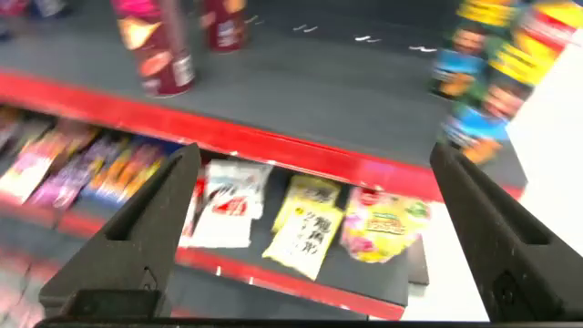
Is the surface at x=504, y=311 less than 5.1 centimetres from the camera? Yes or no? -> no
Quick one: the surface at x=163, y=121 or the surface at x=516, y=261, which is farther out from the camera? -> the surface at x=163, y=121
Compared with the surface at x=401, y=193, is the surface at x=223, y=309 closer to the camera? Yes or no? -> no
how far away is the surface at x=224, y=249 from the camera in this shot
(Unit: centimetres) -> around 71.0 centimetres
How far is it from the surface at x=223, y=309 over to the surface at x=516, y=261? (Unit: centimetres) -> around 108.4 centimetres
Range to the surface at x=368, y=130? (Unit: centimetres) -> around 38.5 centimetres
